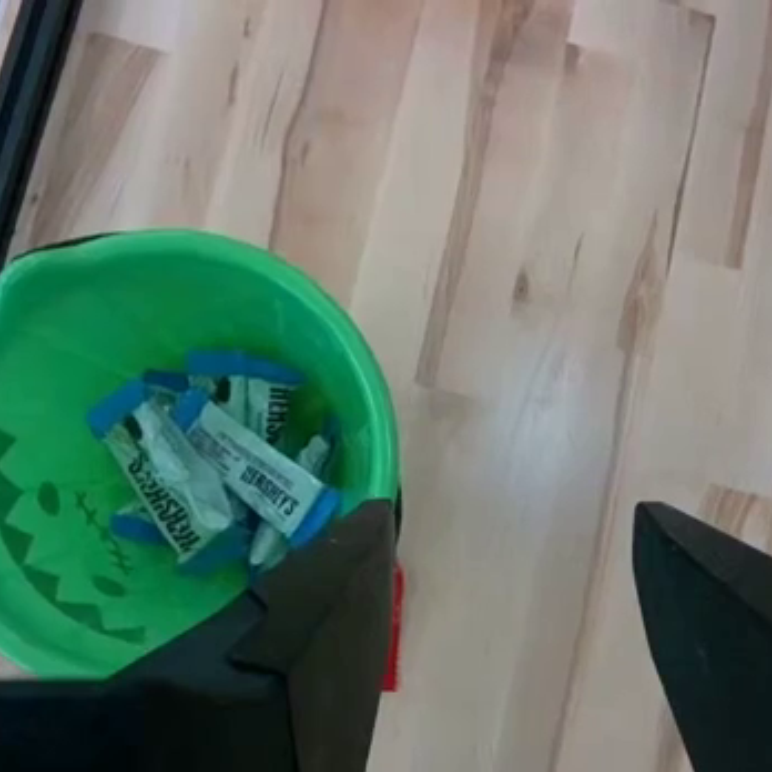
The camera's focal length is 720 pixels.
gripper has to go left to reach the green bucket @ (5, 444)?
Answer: Yes
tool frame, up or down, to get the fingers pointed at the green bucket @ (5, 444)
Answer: Down
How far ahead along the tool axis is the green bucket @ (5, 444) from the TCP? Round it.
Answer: Around 16 centimetres
